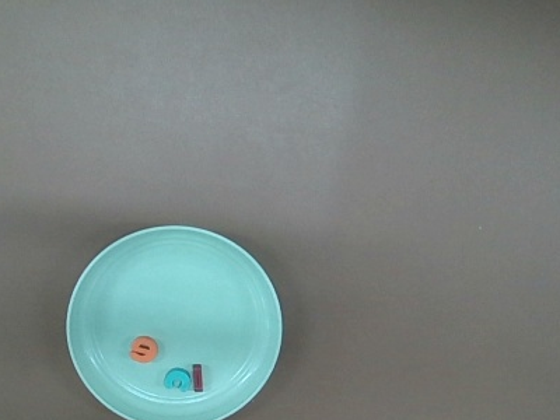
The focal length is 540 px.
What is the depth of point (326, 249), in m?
0.51
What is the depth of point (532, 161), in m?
0.50
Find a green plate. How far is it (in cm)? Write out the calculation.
Pixel: (177, 286)
Edge pixels: (66, 328), (282, 328)
Size in the image = 282 - 66 = 216 px
Physical size ≈ 19.9 cm
Distance from the camera = focal length × physical size / size in the image = 540 × 19.9 / 216 = 49.8 cm
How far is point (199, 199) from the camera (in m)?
0.50
